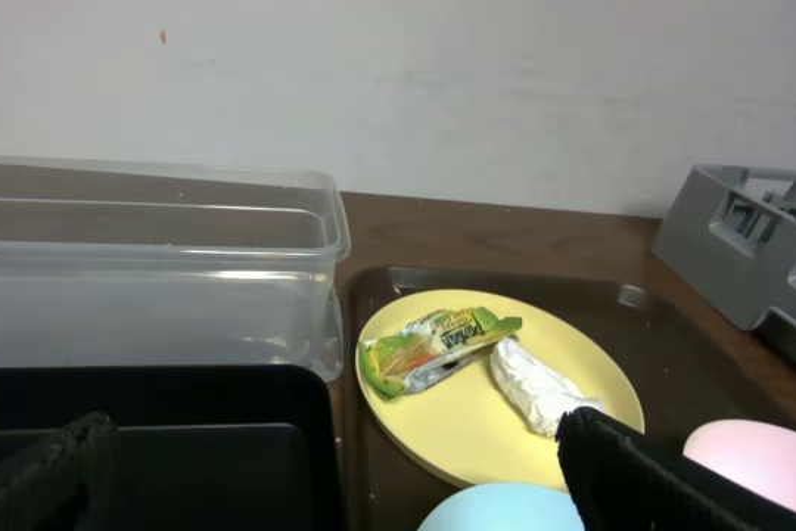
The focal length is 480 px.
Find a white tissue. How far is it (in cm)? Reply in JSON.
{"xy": [541, 391], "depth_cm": 29.9}
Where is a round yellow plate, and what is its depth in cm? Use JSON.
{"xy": [456, 427], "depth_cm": 30.0}
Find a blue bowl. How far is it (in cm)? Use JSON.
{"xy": [498, 506], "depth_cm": 21.6}
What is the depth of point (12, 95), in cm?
53.9
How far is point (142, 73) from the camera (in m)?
0.530
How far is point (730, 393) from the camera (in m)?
0.351
